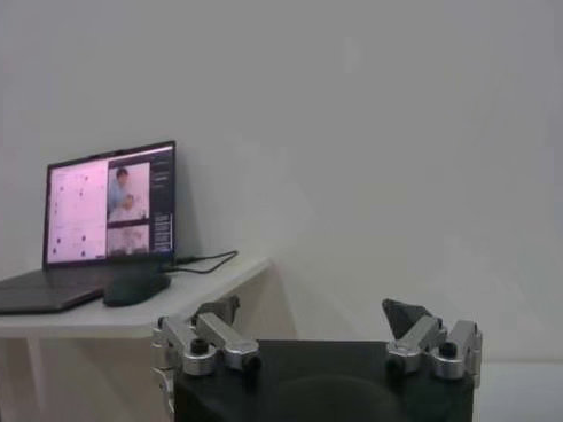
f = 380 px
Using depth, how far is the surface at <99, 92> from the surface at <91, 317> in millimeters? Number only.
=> 570
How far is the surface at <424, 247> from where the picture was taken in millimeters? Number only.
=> 643
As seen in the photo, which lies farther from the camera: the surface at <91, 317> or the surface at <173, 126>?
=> surface at <173, 126>
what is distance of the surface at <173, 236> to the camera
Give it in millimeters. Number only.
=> 744
